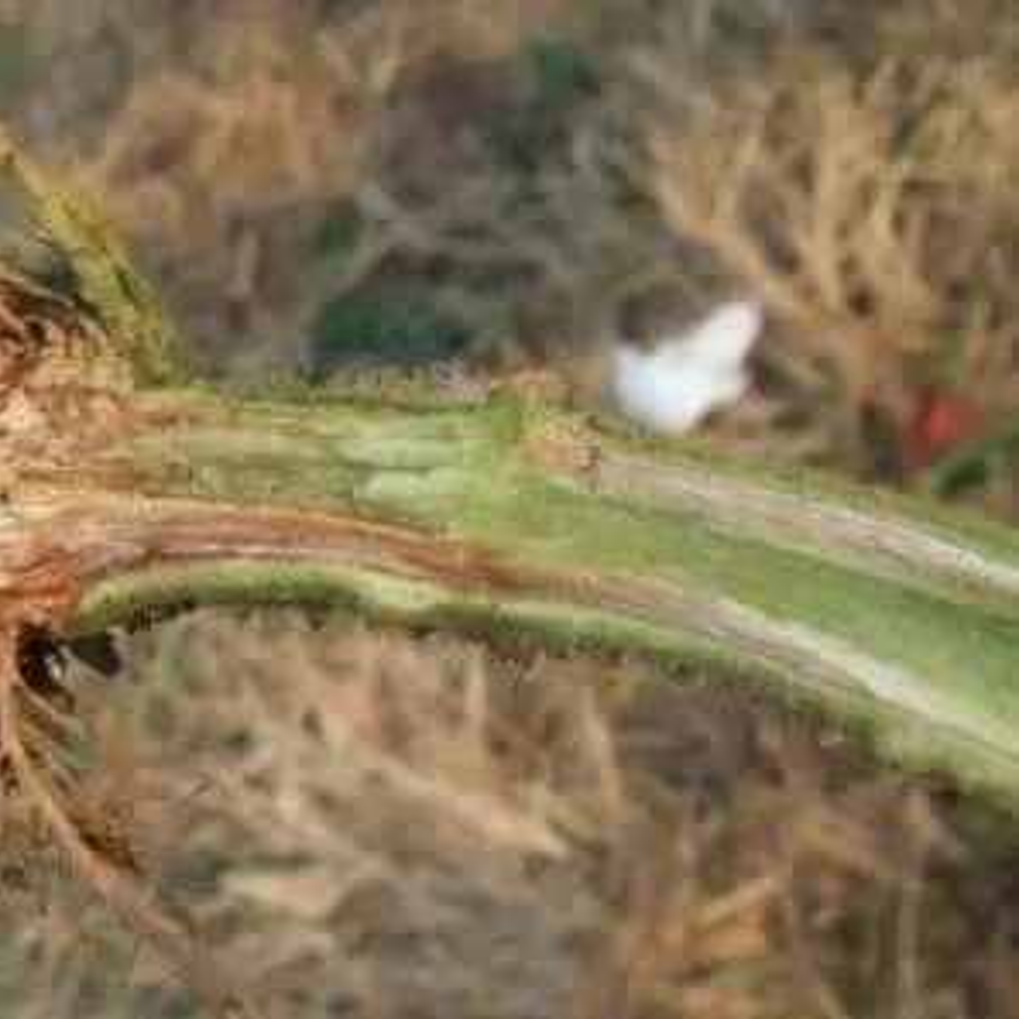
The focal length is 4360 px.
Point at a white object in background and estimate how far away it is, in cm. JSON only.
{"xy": [687, 372], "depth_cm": 59.6}
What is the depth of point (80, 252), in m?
0.42
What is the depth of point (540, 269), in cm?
60.5
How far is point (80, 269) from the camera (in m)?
0.43
